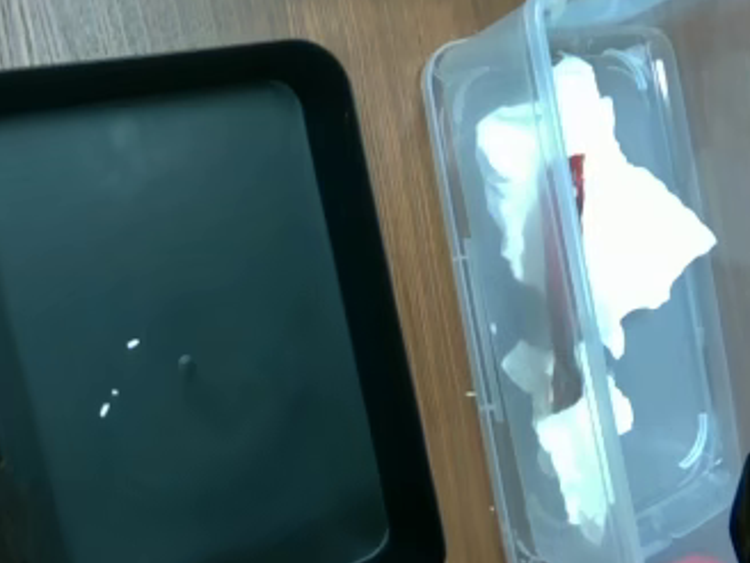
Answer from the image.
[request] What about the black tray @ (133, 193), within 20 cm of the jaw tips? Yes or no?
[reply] No.
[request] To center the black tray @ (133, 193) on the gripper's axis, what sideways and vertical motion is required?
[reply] 11.3 cm to the left; 6.3 cm down.
